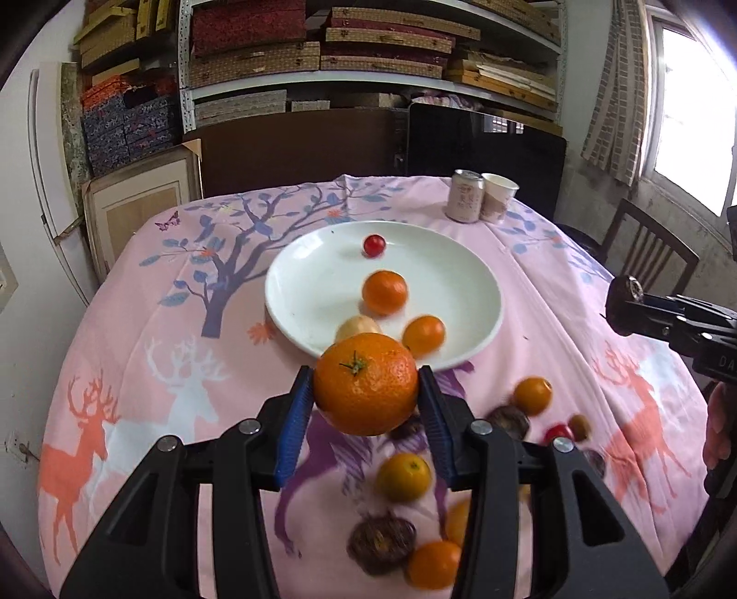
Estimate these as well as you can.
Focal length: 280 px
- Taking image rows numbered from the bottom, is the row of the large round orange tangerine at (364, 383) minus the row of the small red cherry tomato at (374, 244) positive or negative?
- negative
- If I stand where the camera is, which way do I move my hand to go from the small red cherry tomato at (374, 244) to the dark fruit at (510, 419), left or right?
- right
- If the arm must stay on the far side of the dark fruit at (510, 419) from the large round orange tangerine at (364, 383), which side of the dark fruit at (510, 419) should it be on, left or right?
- right
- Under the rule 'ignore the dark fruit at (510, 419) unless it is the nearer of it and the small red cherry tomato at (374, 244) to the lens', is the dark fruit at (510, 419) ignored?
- no
